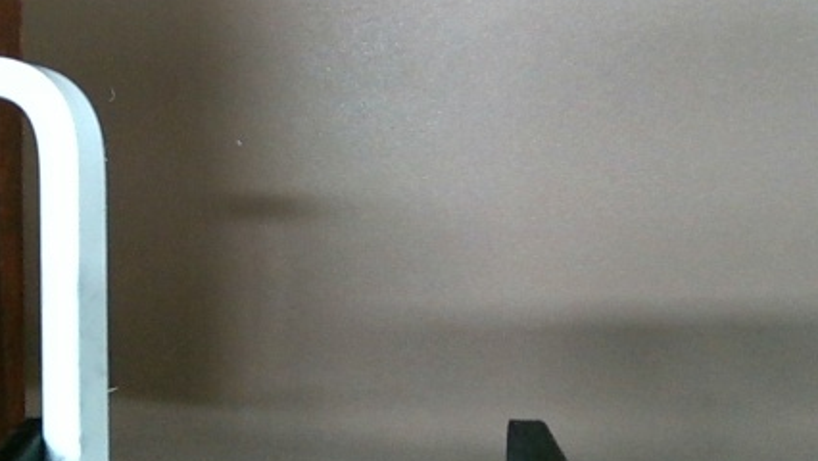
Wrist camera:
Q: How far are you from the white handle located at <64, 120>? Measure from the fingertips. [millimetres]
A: 84 mm
